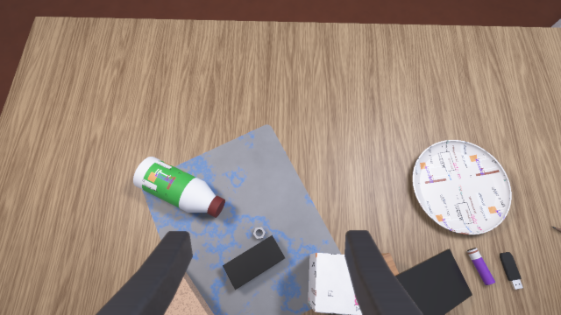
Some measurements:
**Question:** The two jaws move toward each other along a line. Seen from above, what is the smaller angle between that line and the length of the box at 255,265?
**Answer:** 31 degrees

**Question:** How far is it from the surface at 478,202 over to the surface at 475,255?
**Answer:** 3.3 inches

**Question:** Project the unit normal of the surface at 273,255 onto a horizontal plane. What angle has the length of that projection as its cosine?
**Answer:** 90 degrees

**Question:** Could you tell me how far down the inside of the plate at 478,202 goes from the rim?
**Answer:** 0.5 inches

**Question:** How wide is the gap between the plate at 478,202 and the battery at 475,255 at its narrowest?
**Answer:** 0.8 inches

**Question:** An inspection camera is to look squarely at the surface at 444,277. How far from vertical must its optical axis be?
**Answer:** 28 degrees

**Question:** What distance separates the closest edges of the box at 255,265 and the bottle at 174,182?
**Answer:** 2.5 inches

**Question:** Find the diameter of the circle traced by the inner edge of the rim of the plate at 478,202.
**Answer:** 5.8 inches

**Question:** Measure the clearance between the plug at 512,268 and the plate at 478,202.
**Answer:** 1.5 inches

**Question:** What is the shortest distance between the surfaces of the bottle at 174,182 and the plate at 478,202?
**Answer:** 11.4 inches

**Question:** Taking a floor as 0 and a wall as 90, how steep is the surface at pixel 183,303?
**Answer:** 23 degrees

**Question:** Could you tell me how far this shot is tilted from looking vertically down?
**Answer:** 19 degrees

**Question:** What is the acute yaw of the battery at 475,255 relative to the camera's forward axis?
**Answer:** 21 degrees

